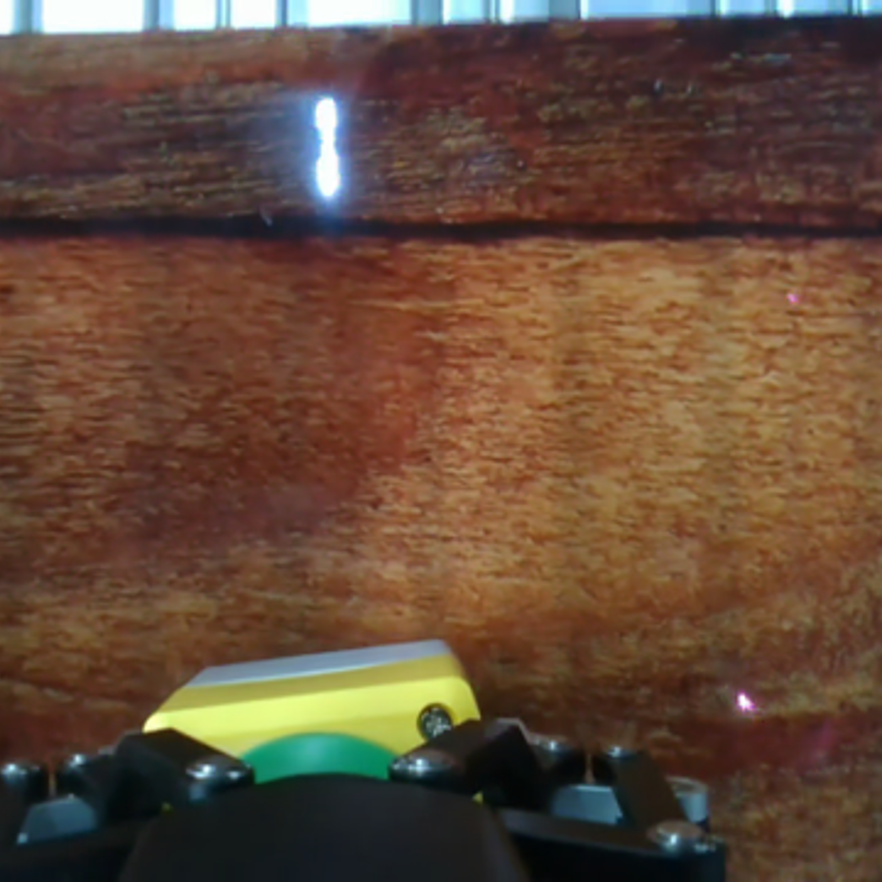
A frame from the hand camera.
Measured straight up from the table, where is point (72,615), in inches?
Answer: Approximately 0.0in.
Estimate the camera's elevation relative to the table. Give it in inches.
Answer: Approximately 12.2in.
